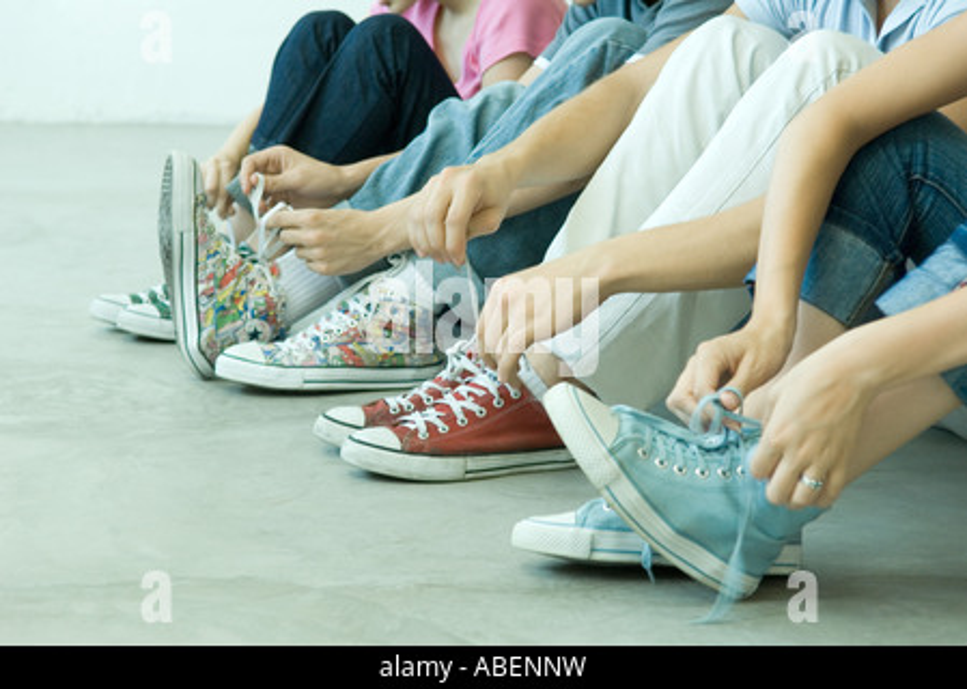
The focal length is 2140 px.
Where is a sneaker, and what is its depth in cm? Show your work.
Location: (610, 539)
Endpoints: (513, 528), (802, 560)
Size in pixels = sqrt((802 - 513)^2 + (560 - 528)^2) = 291 px
Physical size ≈ 27.5 cm
Depth = focal length * physical size / size in pixels = 2140 * 27.5 / 291 = 202.2 cm
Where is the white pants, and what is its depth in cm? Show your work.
Location: (690, 181)
Endpoints: (591, 384), (772, 31)
Size in pixels = sqrt((772 - 591)^2 + (384 - 31)^2) = 397 px
Physical size ≈ 41.5 cm
Depth = focal length * physical size / size in pixels = 2140 * 41.5 / 397 = 223.7 cm
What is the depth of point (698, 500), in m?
1.940
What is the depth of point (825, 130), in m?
1.964
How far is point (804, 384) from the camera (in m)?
1.809
